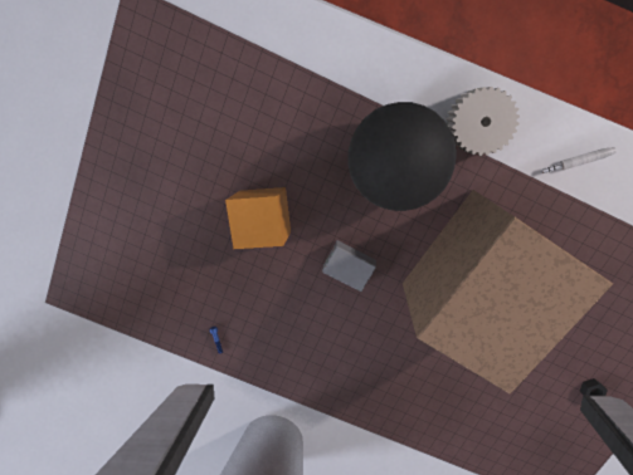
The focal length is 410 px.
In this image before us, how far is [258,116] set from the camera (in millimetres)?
290

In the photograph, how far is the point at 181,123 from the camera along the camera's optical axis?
29.6cm

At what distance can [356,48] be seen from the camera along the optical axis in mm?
271

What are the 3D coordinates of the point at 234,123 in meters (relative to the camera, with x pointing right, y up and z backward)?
(-0.057, 0.079, -0.293)

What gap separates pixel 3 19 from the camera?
0.289 metres

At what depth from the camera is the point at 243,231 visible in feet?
0.915

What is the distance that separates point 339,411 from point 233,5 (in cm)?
32.0

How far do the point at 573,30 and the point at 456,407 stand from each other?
926mm

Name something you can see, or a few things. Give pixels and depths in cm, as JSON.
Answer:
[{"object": "block", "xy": [349, 265], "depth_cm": 29.8}, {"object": "plug", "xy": [582, 160], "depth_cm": 27.0}, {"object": "bolt", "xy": [217, 338], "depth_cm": 33.9}, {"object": "box", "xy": [497, 293], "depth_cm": 22.3}, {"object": "gear", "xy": [493, 120], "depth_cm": 25.6}, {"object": "ball", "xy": [402, 156], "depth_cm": 22.3}]

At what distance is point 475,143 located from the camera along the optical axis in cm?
26.1

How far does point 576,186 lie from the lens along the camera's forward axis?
0.282 metres

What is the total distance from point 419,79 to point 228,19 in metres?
0.131

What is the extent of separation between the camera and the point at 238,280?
32.7 cm

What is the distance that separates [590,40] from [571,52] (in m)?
0.044

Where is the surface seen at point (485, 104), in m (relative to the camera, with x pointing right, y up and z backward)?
(0.106, 0.083, -0.254)
